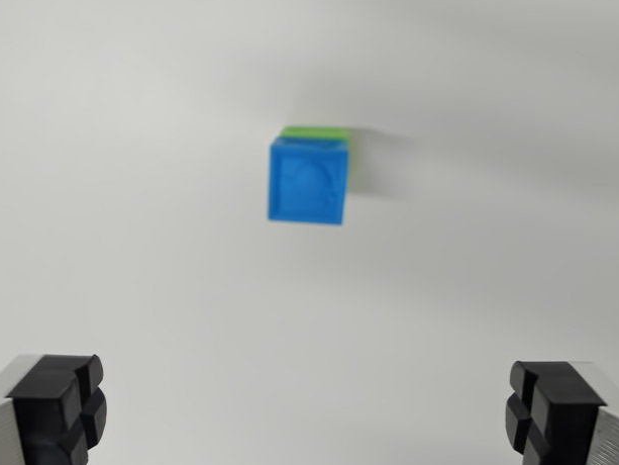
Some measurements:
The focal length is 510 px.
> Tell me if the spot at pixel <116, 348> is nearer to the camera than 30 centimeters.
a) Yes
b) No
b) No
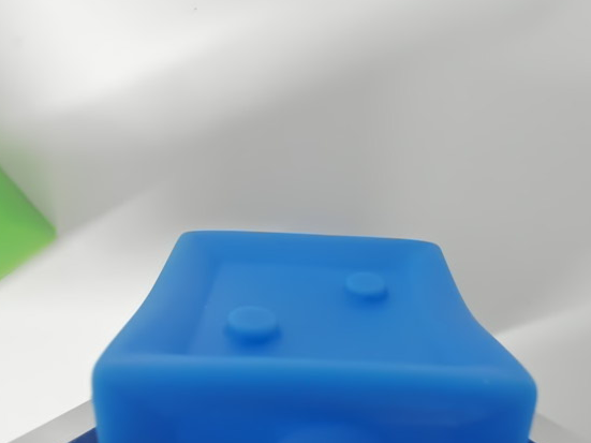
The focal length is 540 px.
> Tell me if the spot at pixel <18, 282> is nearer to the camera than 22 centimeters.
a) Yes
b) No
a) Yes
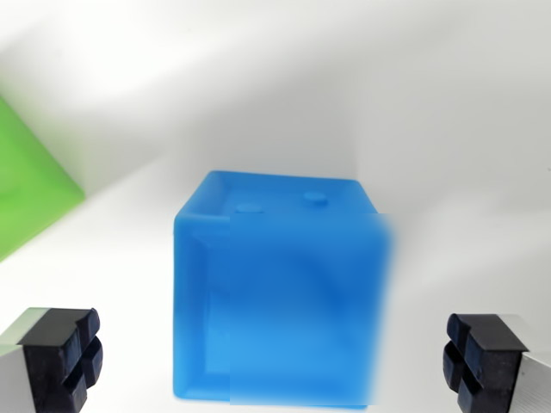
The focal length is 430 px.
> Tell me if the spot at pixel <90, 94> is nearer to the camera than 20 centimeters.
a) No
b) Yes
b) Yes
